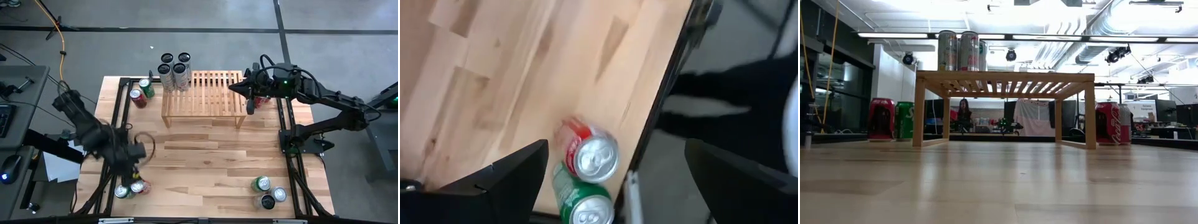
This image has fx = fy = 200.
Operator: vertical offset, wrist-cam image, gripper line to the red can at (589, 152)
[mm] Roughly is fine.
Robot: down: 58 mm
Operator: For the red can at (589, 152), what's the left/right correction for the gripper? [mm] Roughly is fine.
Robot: left: 21 mm
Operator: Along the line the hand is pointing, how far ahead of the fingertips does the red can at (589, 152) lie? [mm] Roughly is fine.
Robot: ~92 mm
